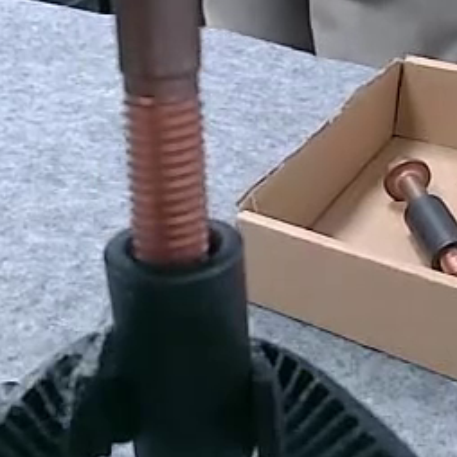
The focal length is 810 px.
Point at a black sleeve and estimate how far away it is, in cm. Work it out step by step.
Location: (180, 357)
Edge pixels: (104, 362), (251, 350)
Size in the image = √((251 − 104)² + (362 − 350)²) = 147 px
True size ≈ 2.2 cm
Distance from the camera = focal length × true size ÷ size in the image = 810 × 2.2 ÷ 147 = 12.1 cm
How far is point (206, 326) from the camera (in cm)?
11.3
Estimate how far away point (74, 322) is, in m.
0.303
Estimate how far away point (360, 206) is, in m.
0.352
